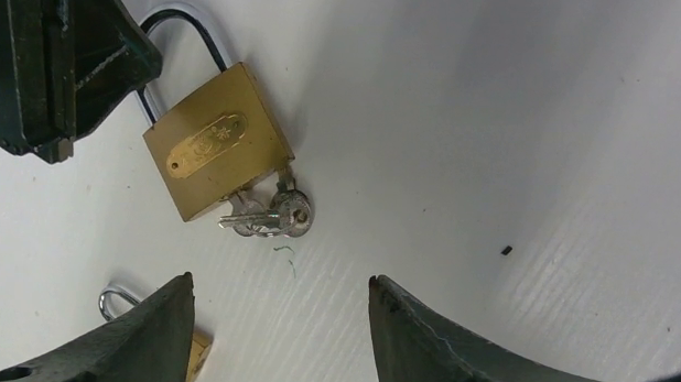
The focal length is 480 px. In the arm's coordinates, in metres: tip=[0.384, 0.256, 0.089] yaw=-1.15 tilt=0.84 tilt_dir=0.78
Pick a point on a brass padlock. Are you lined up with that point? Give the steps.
Brass padlock: at (217, 145)
Where the gripper would land, going straight down: (343, 248)
Offset right in the picture ≈ -0.053 m
Offset up in the picture ≈ 0.047 m
Picture right, in the arm's axes = (cos(yaw), sin(yaw)) = (cos(-1.15), sin(-1.15)) = (0.408, -0.913)
Picture up, in the arm's axes = (-sin(yaw), cos(yaw)) = (0.913, 0.408)
Move = offset right · picture right + offset up · picture up = -0.053 · (0.408, -0.913) + 0.047 · (0.913, 0.408) = (0.021, 0.068) m
Goal = tip + move = (0.384, 0.256) + (0.021, 0.068) = (0.405, 0.324) m
Length of the move = √(0.021² + 0.068²) = 0.071 m
Lined up (within 0.02 m)? 0.071 ≥ 0.02, so no
